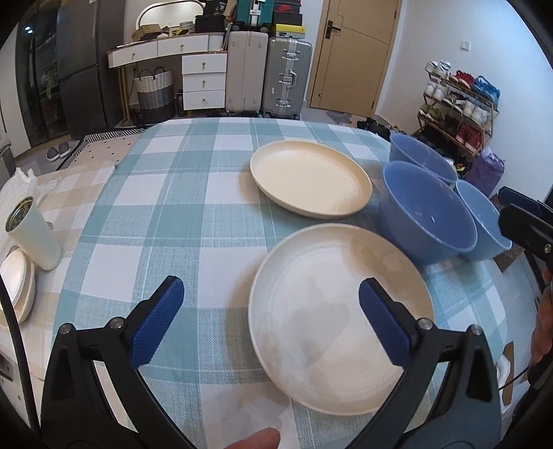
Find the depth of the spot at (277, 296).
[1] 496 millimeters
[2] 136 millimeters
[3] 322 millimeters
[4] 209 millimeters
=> 4
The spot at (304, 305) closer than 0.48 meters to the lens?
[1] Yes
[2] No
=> 1
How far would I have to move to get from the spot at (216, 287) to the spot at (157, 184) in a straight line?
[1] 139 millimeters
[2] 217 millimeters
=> 2
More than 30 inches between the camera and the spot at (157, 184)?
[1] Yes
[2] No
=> 2
